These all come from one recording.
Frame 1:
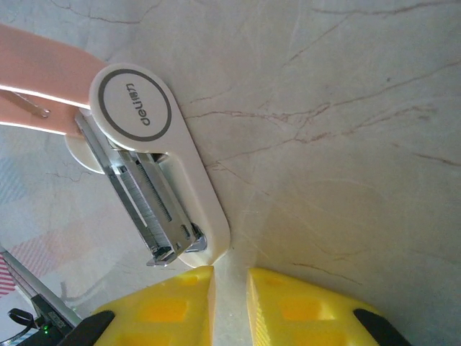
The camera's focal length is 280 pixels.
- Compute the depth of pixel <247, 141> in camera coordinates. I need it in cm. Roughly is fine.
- Pixel <247, 141> sits about 7 centimeters away.
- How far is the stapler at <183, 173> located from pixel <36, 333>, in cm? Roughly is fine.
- Straight line: 38 centimeters.
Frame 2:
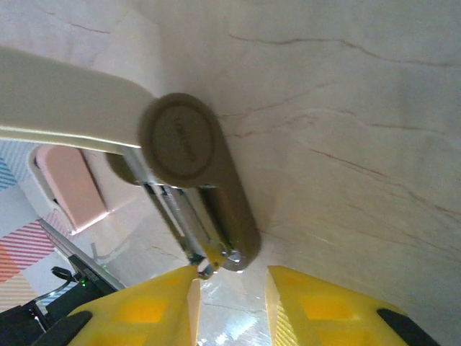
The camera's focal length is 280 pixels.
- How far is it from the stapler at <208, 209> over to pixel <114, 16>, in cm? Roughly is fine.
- Approximately 7 centimeters.
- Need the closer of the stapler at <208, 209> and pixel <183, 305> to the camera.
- Pixel <183, 305> is nearer.
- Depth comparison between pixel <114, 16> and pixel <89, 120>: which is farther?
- It would be pixel <114, 16>.
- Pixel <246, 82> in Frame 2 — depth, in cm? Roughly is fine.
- Estimated at 7 centimeters.
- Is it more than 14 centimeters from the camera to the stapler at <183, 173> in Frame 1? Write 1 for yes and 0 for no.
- 0
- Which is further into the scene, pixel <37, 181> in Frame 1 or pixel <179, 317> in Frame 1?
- pixel <37, 181> in Frame 1
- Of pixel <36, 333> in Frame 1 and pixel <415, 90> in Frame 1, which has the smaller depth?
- Should be pixel <415, 90> in Frame 1.
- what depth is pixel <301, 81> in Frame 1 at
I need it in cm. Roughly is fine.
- Roughly 6 centimeters.
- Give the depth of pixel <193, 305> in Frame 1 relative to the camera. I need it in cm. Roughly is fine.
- Approximately 7 centimeters.
